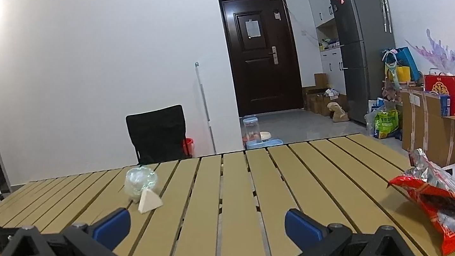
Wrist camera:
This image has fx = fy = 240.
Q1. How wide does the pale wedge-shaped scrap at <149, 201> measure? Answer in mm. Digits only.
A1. 39

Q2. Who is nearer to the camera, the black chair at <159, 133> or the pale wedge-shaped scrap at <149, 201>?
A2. pale wedge-shaped scrap

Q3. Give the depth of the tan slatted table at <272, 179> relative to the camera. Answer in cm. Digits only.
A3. 43.9

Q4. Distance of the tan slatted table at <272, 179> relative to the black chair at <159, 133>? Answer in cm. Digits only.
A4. 103.1

